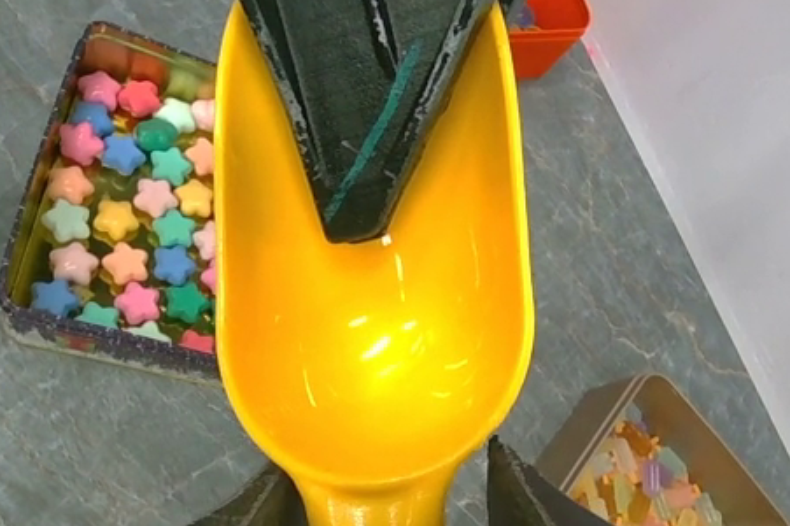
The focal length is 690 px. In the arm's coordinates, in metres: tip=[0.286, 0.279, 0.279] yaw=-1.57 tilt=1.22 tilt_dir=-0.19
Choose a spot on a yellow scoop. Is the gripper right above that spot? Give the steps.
Yellow scoop: pixel (373, 356)
Going straight down, the gripper lands at: (399, 462)
Gap right in the picture ≈ -0.009 m
Gap up in the picture ≈ 0.021 m
Picture right, in the arm's axes = (cos(yaw), sin(yaw)) = (cos(-1.57), sin(-1.57)) = (0.001, -1.000)
Picture up, in the arm's axes = (-sin(yaw), cos(yaw)) = (1.000, 0.001)
Move = gap right × picture right + gap up × picture up = -0.009 × (0.001, -1.000) + 0.021 × (1.000, 0.001) = (0.021, 0.009) m
Target = tip + move = (0.286, 0.279) + (0.021, 0.009) = (0.307, 0.288) m
Distance to move = √(0.021² + 0.009²) = 0.023 m
Lined up (within 0.02 m)? 0.023 ≥ 0.02, so no
